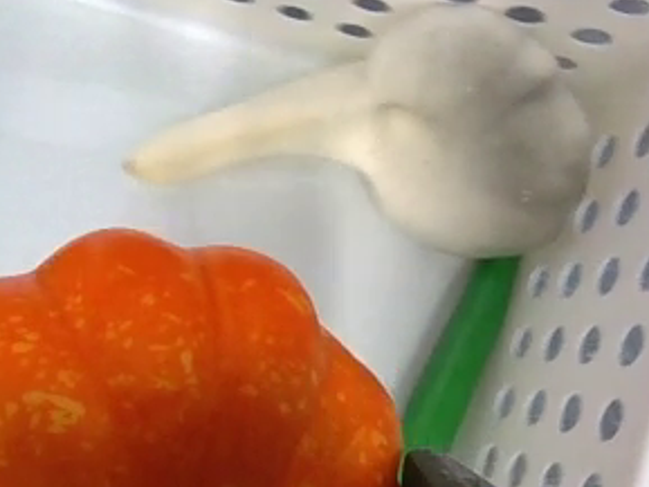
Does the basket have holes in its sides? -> Yes, it does.
I need to know: is the white basket at <647, 265> over 12 inches from the camera? -> No.
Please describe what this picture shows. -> The picture shows the inside of a white perforated basket holding a ribbed orange pumpkin, a pale garlic-like bulb with a long stem, and a smooth green elongated object.
Camera distance of the spot at <272, 461>? -> 4.8 inches.
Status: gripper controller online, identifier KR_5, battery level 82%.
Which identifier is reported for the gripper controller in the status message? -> KR_5
Along the viewing direction, how far away is the spot at <414, 391>? -> 10.1 inches.
Tell me the distance between the camera and the orange pumpkin at <131, 380>. -> 4.5 inches.
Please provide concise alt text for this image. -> Imitation or real produce rests in a white basket with perforated sides.
